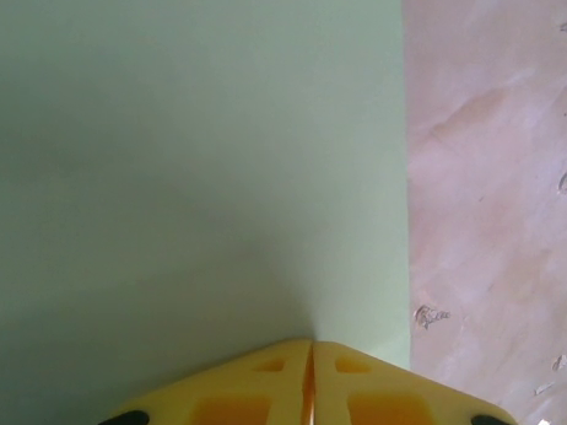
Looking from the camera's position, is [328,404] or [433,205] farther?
[433,205]

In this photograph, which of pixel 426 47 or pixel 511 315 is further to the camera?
pixel 511 315

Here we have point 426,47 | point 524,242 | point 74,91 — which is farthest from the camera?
point 524,242

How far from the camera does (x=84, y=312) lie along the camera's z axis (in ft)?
0.225

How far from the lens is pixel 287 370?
0.078m

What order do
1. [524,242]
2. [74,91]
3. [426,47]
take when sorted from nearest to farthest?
[74,91]
[426,47]
[524,242]

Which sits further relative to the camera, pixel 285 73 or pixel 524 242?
pixel 524 242

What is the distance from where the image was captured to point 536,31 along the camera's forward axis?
0.094 metres

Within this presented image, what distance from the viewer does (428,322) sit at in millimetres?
111

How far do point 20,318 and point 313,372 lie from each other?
0.142 ft

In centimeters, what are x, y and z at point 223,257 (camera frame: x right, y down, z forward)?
(-0.9, 0.7, 7.7)

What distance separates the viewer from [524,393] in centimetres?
15.3

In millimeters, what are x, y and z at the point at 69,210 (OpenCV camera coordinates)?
(-27, 0, 62)

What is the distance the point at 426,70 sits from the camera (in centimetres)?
8.3

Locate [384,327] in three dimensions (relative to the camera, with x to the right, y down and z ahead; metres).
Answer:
(0.022, 0.024, 0.104)

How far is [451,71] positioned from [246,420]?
6.9cm

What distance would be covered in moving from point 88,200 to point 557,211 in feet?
0.376

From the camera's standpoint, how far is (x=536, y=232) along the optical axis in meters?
0.122

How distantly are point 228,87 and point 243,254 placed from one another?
0.027 m

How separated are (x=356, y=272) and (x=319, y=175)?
0.023 meters

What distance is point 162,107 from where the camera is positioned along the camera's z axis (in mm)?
63

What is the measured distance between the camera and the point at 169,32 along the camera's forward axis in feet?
0.197

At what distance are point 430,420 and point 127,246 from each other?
0.155 feet
